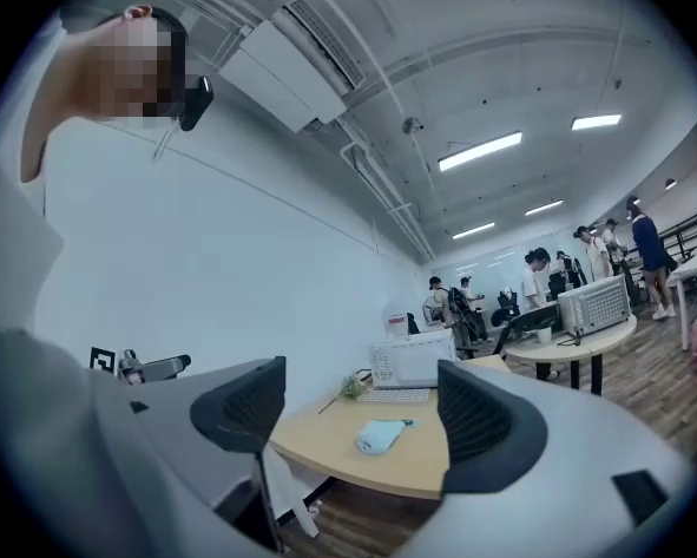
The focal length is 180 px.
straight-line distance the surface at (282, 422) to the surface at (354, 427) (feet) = 1
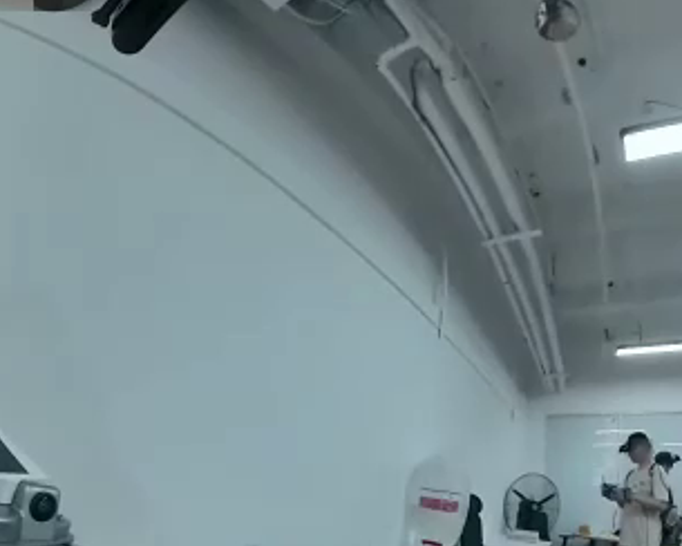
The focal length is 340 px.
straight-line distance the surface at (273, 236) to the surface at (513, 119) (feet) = 8
